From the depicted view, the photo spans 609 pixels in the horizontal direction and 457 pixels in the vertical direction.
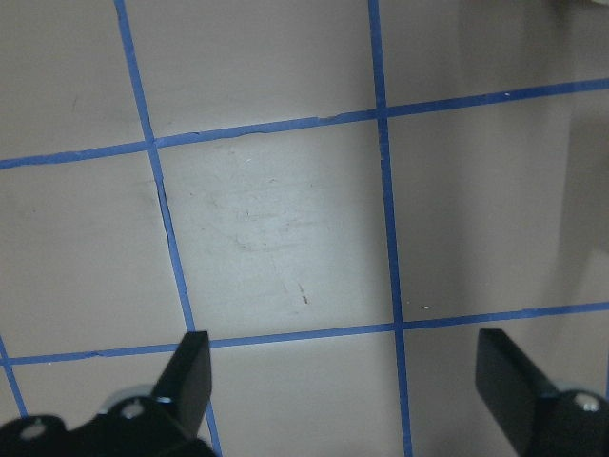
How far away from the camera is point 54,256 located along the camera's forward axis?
50.0 cm

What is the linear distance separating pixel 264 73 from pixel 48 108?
22.6 cm

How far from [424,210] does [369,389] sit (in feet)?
0.742

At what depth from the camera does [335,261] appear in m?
0.489

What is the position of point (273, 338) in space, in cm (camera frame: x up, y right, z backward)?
(-12.9, -4.5, -51.8)

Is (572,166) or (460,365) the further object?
(460,365)

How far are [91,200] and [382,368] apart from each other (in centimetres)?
37.7

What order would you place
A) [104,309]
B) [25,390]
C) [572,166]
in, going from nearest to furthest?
1. [572,166]
2. [104,309]
3. [25,390]

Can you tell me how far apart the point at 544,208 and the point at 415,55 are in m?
0.207

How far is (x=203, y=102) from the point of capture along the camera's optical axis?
0.448 meters

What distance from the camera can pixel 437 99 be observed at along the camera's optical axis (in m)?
0.438

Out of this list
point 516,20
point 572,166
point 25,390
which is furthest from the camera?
point 25,390

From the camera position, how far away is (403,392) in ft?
1.742

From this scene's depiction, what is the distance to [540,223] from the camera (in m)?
0.468

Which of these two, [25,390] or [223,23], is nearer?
[223,23]

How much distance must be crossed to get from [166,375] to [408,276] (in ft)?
1.330

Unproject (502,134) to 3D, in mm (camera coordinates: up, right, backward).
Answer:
(93, 191, -445)

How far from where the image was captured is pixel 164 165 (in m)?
0.467

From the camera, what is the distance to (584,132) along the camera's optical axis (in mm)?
441

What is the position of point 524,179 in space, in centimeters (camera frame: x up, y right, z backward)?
(4.9, 21.8, -45.6)

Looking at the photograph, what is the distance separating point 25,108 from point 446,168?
437mm

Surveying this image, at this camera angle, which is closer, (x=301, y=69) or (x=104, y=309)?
(x=301, y=69)

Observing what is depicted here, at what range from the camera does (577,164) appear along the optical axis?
0.450 meters
